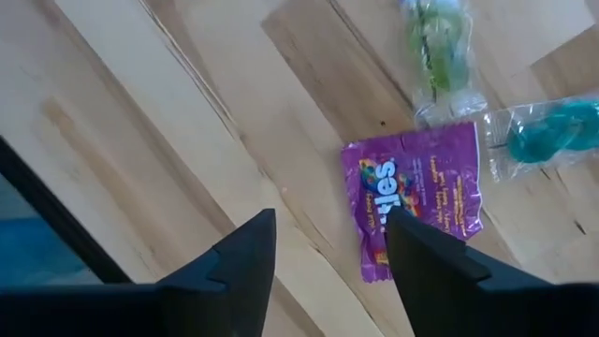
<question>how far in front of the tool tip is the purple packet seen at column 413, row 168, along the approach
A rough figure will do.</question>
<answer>6 centimetres</answer>
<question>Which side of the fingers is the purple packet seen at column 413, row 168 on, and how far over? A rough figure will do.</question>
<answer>right 5 centimetres</answer>
